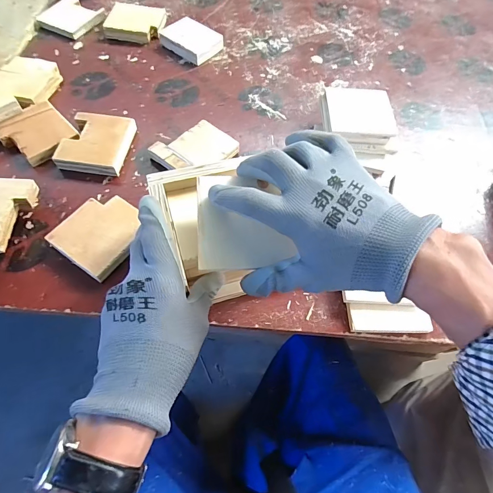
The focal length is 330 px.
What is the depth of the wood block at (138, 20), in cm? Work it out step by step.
Opposite edges: (105, 19), (163, 27)
Actual size ≈ 10.6 cm
Size in pixels = √((163 − 105)² + (27 − 19)²) = 59 px
Depth = focal length × actual size ÷ size in pixels = 330 × 10.6 ÷ 59 = 59.3 cm
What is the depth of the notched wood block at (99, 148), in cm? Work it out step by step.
Opposite edges: (61, 140), (129, 150)
Actual size ≈ 9.5 cm
Size in pixels = √((129 − 61)² + (150 − 140)²) = 69 px
Depth = focal length × actual size ÷ size in pixels = 330 × 9.5 ÷ 69 = 45.4 cm
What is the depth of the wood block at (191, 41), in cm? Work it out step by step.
Opposite edges: (165, 27), (216, 54)
Actual size ≈ 10.1 cm
Size in pixels = √((216 − 165)² + (54 − 27)²) = 58 px
Depth = focal length × actual size ÷ size in pixels = 330 × 10.1 ÷ 58 = 57.5 cm
